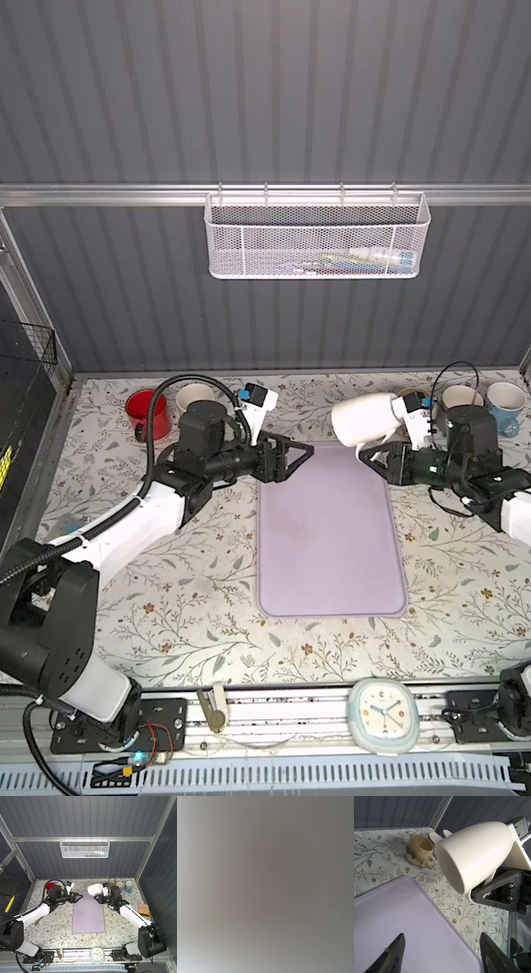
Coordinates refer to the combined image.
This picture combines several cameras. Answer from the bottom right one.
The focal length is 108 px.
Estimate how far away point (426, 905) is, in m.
0.358
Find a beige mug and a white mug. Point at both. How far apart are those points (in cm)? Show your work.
Beige mug: at (420, 851), depth ≈ 37.7 cm
White mug: at (471, 855), depth ≈ 13.0 cm
Offset in the image plane ≈ 12.8 cm
Depth offset = 37.7 − 13.0 = 24.7 cm
Distance = √(offset in the image plane² + depth offset²) = √(12.8² + 24.7²) = 27.8 cm
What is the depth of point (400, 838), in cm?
48.5
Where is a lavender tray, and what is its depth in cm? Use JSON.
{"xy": [372, 922], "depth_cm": 25.2}
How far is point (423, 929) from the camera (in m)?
0.308
